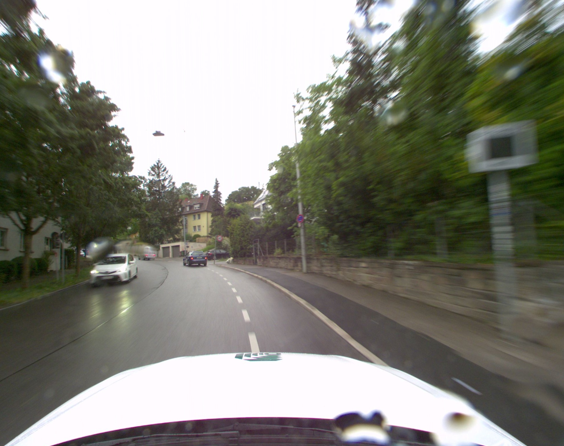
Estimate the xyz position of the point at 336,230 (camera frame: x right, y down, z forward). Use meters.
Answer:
(1.91, 0.29, 10.52)

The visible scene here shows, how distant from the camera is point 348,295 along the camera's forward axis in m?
7.70

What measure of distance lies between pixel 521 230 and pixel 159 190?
64.8 metres

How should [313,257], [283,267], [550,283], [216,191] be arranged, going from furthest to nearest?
[216,191]
[283,267]
[313,257]
[550,283]

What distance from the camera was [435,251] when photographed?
257 inches

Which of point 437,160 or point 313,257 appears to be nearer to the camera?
point 437,160

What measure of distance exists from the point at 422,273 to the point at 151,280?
43.3ft

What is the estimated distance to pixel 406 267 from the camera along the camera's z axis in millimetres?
7211

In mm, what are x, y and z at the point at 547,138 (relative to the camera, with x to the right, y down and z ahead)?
(3920, -1211, 4750)

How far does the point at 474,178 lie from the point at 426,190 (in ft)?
4.93

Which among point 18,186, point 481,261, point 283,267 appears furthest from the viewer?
point 283,267

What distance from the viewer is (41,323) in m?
6.03

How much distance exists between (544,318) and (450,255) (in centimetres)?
183

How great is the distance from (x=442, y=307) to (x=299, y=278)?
611 cm

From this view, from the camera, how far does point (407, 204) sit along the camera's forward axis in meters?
7.23

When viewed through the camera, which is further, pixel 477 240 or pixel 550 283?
pixel 477 240

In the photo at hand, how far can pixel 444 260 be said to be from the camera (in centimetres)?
615

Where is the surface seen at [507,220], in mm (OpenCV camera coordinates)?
(3898, -19, 5372)

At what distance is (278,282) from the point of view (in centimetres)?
1080

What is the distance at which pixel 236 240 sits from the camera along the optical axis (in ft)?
90.2

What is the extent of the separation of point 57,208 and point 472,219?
1665 cm

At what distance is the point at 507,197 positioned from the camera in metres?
4.95

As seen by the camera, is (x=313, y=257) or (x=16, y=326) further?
(x=313, y=257)
